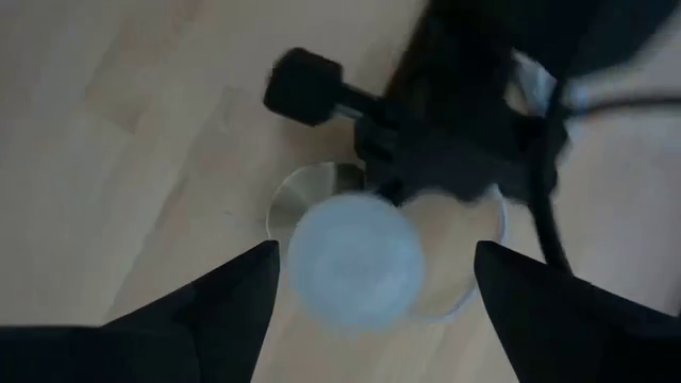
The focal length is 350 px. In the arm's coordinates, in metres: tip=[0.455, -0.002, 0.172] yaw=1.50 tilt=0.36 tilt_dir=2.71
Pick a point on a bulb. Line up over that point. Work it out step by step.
Bulb: at (356, 267)
Where the gripper would land: (328, 211)
Offset right in the image ≈ 0.000 m
Offset up in the image ≈ -0.013 m
Image right, in the arm's axes = (cos(yaw), sin(yaw)) = (cos(1.50), sin(1.50)) = (0.071, 0.997)
Image up, in the arm's axes = (-sin(yaw), cos(yaw)) = (-0.997, 0.071)
Move = offset right × image right + offset up × image up = 0.000 × (0.071, 0.997) + (-0.013) × (-0.997, 0.071) = (0.013, -0.001) m
Goal = tip + move = (0.455, -0.002) + (0.013, -0.001) = (0.468, -0.003) m
Distance to move = √(0.013² + (-0.001)²) = 0.013 m
Lined up before moving (within 0.02 m)? 0.013 < 0.02, so yes
